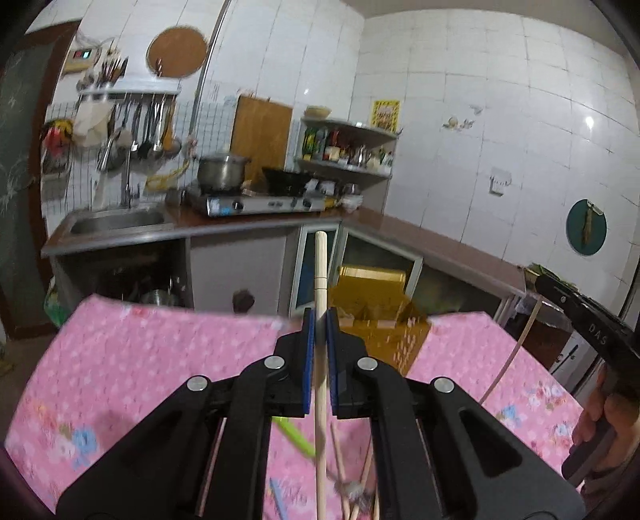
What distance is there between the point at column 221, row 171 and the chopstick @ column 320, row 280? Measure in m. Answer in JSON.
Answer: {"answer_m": 1.10}
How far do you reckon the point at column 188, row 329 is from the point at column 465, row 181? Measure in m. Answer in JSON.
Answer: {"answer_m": 1.73}
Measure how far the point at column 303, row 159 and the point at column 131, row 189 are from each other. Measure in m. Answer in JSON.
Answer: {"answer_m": 1.22}
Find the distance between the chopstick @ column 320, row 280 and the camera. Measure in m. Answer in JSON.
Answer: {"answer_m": 0.12}
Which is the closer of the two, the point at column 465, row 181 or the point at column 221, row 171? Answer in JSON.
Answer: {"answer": "point at column 221, row 171"}
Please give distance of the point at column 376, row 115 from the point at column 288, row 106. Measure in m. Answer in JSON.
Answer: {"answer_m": 0.76}
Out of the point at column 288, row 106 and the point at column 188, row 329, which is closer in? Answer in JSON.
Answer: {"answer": "point at column 188, row 329"}
